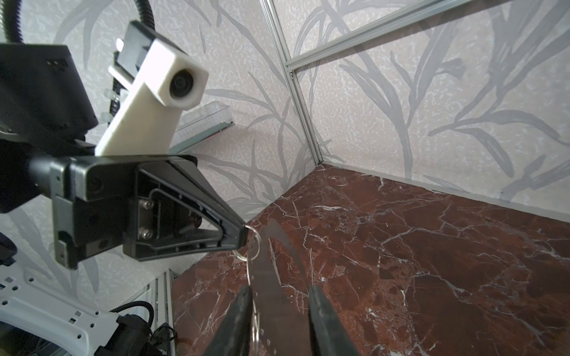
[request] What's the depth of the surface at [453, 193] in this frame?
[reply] about 49.4 centimeters
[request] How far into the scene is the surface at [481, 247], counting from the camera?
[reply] about 37.5 centimeters
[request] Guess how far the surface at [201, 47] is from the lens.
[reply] about 62.8 centimeters
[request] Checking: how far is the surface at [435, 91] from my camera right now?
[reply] about 44.9 centimeters
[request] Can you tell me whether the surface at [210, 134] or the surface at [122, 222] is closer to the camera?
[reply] the surface at [122, 222]
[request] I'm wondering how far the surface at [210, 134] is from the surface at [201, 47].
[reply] about 27.2 centimeters
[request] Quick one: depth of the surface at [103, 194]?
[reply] about 11.7 centimeters
